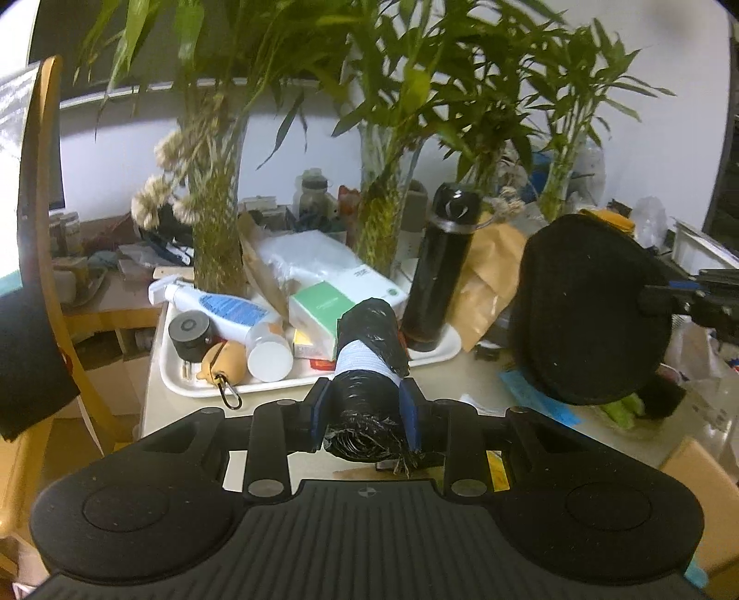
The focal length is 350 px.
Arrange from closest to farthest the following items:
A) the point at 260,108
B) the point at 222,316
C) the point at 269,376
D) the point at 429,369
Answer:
the point at 269,376, the point at 222,316, the point at 429,369, the point at 260,108

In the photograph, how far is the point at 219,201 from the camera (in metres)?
0.422

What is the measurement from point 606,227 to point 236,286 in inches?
18.27

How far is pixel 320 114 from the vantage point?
2.807 ft

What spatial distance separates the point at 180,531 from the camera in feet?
0.136

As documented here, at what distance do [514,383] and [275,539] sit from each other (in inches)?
18.41

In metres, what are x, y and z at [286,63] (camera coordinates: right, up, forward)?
(-0.104, 0.312, 0.347)

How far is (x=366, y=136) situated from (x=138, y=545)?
500mm

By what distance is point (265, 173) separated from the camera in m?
0.894

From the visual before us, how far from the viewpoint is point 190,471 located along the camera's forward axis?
5.8cm

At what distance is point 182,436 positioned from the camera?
0.077 meters

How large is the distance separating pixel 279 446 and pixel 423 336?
416 mm

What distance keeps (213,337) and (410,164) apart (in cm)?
35.9

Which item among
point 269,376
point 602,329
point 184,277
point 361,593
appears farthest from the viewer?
point 184,277

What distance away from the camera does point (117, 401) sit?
0.658 metres

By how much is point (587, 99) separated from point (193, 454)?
0.836 meters

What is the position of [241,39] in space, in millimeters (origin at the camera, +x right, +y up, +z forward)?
(-146, 313, 287)

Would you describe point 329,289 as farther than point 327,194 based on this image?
No

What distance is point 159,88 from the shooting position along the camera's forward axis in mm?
599

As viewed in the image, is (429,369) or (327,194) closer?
(429,369)

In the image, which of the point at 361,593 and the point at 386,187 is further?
the point at 386,187

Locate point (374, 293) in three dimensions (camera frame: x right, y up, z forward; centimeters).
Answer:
(0.9, 1.6, 43.1)

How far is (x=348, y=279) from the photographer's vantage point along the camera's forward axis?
446 mm
